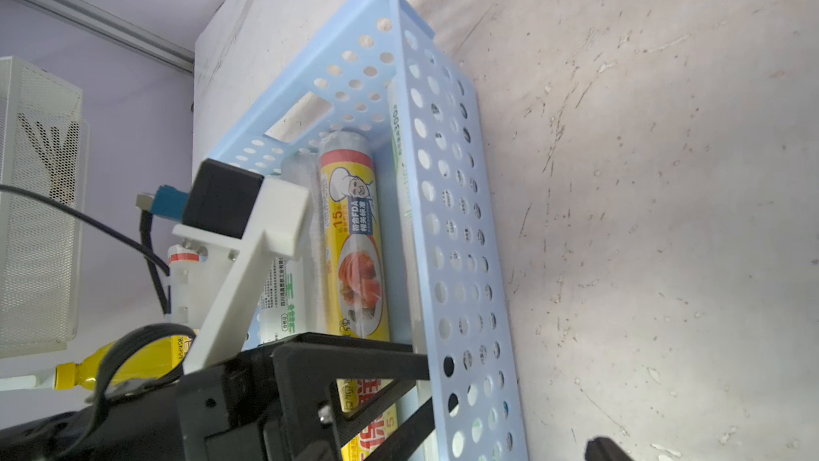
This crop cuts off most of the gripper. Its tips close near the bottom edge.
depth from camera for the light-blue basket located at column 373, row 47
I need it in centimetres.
18.9 centimetres
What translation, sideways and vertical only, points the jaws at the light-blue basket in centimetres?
Left: 5.0 centimetres, up: 11.1 centimetres
